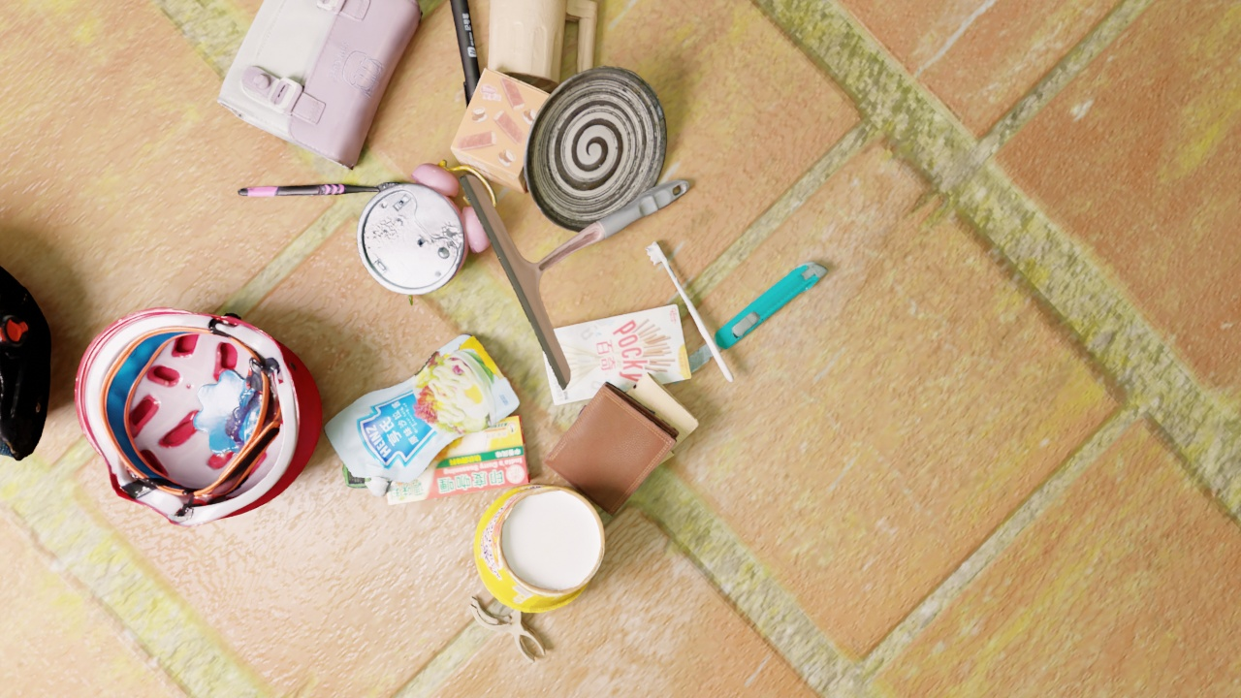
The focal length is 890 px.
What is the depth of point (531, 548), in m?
0.872
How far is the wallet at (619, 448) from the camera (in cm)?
96.3
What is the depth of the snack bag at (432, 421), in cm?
95.6
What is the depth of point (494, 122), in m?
0.916
